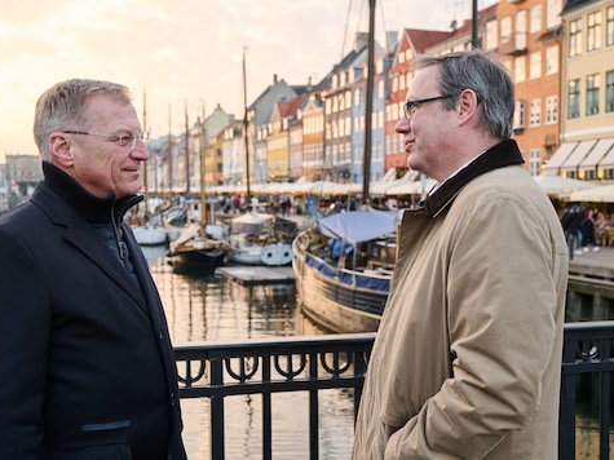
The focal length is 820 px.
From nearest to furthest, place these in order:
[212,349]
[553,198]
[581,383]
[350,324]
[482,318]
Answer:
1. [482,318]
2. [212,349]
3. [581,383]
4. [350,324]
5. [553,198]

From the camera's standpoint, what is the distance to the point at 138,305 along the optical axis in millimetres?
2424

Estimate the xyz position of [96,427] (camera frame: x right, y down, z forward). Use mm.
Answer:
(-588, 550, 2274)

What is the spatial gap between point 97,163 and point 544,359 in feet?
4.57

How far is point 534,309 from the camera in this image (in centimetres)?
212

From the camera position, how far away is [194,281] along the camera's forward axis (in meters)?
36.2

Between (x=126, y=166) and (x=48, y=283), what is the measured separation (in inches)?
18.3

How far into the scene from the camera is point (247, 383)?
3434 millimetres

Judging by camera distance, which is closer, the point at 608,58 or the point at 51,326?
the point at 51,326

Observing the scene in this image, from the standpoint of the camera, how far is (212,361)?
11.0 feet

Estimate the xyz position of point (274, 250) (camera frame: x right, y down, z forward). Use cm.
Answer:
(-157, 97, 3975)

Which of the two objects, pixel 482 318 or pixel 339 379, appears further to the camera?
pixel 339 379

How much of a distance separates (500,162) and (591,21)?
37138 millimetres

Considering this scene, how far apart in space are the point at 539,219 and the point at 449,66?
1.85 ft

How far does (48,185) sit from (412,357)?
1.18 metres

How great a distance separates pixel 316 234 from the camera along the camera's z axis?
31.6 metres

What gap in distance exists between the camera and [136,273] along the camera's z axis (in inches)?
102

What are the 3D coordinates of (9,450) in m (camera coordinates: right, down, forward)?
(-0.77, 0.57, 2.12)

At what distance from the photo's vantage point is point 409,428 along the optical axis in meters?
2.26

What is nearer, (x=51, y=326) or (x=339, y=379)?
(x=51, y=326)

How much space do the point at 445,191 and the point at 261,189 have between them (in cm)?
5935

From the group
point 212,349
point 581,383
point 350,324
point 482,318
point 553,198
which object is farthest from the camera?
point 553,198

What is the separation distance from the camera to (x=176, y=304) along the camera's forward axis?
95.3ft
